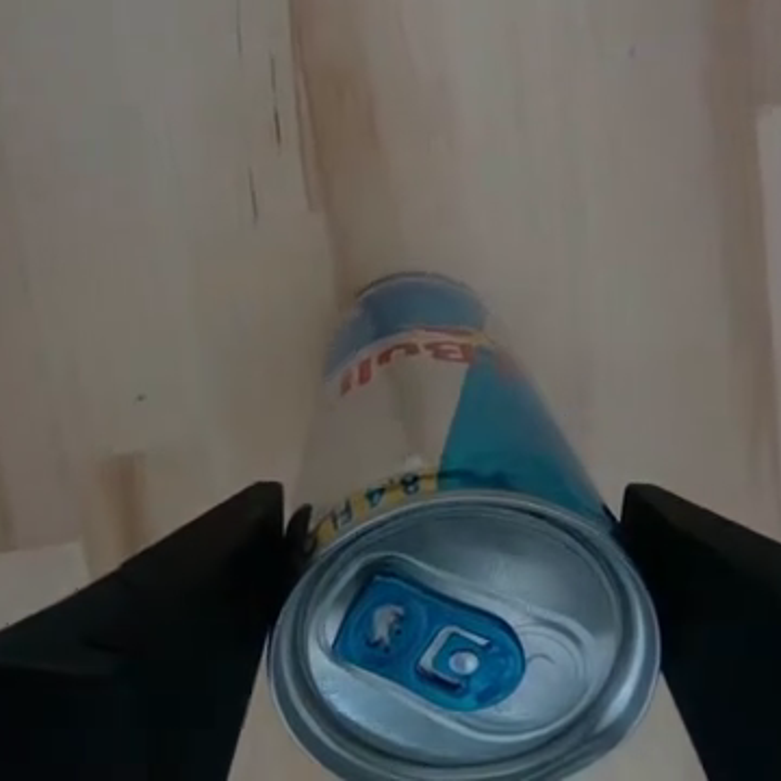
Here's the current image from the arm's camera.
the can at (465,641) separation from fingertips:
0.9 inches
